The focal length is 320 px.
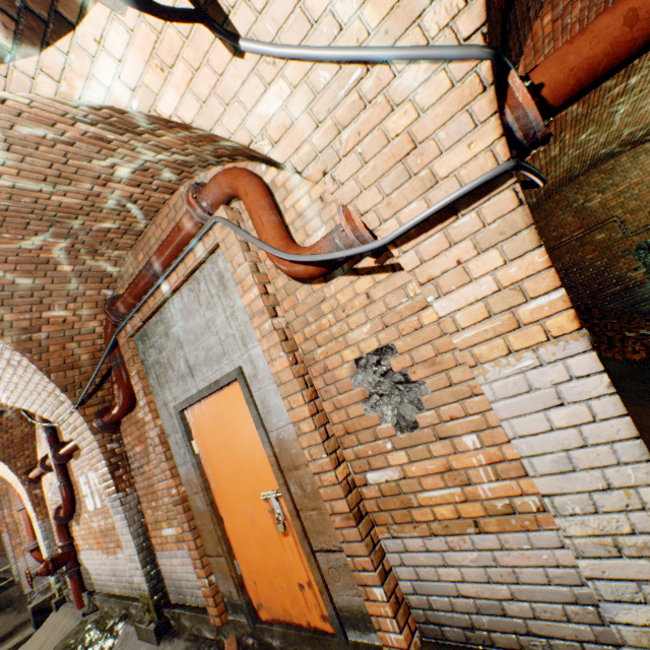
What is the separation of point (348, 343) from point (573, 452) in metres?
1.29

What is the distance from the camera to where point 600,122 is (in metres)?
6.01

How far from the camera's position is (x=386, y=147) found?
151 centimetres

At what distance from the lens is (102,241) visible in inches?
135

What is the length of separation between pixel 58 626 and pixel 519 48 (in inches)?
418

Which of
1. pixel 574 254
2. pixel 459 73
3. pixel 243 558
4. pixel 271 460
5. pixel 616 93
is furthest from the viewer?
pixel 574 254

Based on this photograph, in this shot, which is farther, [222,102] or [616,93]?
[616,93]

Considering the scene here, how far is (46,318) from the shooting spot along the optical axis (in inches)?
146

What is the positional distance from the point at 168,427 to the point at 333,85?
11.7 feet

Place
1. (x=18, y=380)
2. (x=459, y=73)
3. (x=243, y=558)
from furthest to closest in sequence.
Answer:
(x=18, y=380) → (x=243, y=558) → (x=459, y=73)

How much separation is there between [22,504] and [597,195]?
17.1 meters

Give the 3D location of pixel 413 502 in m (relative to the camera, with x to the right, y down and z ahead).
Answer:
(0.57, 1.13, 2.07)

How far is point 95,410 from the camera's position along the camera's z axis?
4391mm

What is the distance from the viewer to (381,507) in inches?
87.3

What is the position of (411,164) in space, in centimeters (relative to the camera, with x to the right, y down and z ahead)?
(40, -74, 150)

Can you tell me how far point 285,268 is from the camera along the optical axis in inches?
87.2

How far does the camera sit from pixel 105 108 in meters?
1.76

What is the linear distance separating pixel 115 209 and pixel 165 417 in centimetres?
221

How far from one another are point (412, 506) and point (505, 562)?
0.54m

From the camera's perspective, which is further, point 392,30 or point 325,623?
point 325,623

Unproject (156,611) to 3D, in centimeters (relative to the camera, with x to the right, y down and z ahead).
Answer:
(-214, 366, 414)

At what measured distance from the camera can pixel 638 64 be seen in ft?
15.1

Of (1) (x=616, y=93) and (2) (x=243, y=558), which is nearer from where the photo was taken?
(2) (x=243, y=558)
